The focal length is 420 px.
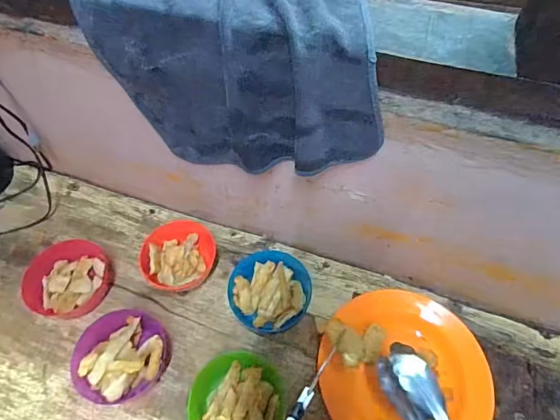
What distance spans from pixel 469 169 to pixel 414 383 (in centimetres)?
22.1

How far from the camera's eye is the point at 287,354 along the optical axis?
0.595 metres

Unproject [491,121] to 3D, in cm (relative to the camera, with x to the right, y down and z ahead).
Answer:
(19.5, -8.2, 38.9)

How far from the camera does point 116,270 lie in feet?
2.194

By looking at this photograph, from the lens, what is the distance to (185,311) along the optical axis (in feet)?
2.091

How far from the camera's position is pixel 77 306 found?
0.622m

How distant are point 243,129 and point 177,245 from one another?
255mm

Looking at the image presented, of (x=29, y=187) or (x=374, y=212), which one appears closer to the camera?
(x=374, y=212)

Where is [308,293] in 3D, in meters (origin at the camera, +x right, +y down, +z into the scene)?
(0.040, 0.119, 0.625)

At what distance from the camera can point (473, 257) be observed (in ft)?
1.805

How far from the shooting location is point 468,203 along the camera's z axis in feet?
1.516

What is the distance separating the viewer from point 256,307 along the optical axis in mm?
625

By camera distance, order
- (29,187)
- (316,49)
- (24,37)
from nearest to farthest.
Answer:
(316,49) → (24,37) → (29,187)

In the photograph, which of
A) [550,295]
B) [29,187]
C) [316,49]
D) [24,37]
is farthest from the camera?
[29,187]

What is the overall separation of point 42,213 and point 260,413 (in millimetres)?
486

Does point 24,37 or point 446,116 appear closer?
point 446,116

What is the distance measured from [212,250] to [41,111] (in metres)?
0.329

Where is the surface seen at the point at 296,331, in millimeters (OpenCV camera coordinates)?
(23, 171, 621)

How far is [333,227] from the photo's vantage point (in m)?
0.610

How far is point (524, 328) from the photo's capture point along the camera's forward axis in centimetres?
61.5

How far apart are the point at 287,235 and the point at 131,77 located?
324mm

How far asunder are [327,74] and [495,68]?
144 mm

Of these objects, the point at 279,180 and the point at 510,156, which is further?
the point at 279,180
